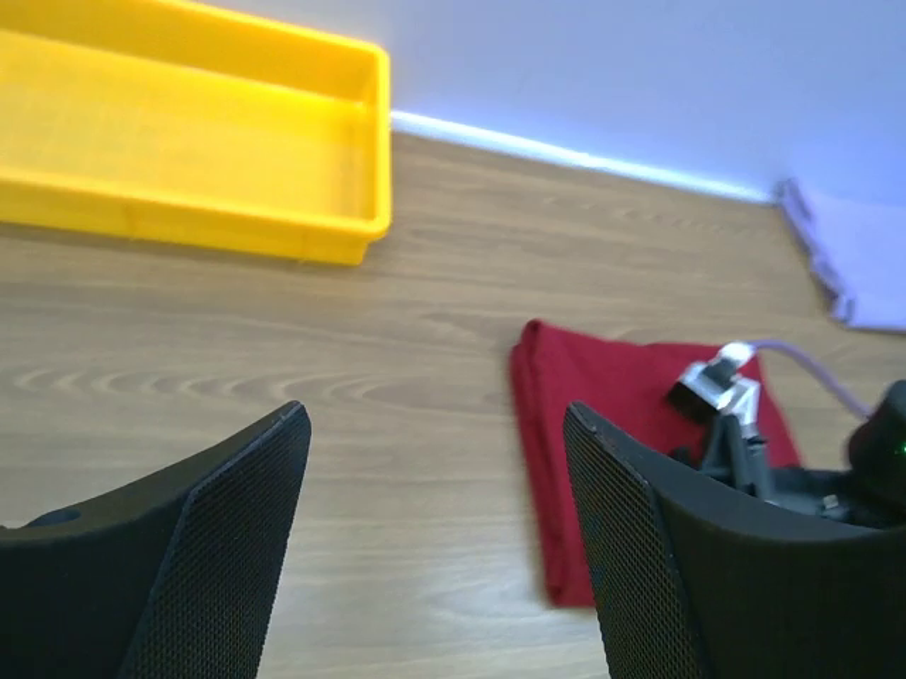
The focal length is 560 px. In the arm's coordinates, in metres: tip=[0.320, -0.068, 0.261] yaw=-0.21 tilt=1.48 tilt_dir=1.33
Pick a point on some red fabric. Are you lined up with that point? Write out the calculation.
Red fabric: pixel (561, 367)
Going straight down, the gripper lands at: (333, 590)
Offset right in the image ~ 0.159 m
Offset up in the image ~ 0.173 m
Image right, in the arm's axes = (cos(yaw), sin(yaw)) = (cos(-0.21), sin(-0.21)) = (0.978, -0.208)
Image up, in the arm's axes = (-sin(yaw), cos(yaw)) = (0.208, 0.978)
Move = offset right * image right + offset up * image up = 0.159 * (0.978, -0.208) + 0.173 * (0.208, 0.978) = (0.191, 0.136) m
Goal = tip + move = (0.320, -0.068) + (0.191, 0.136) = (0.511, 0.068) m
Distance to move = sqrt(0.191**2 + 0.136**2) = 0.234 m
Lined up (within 0.02 m)? 0.234 >= 0.02, so no
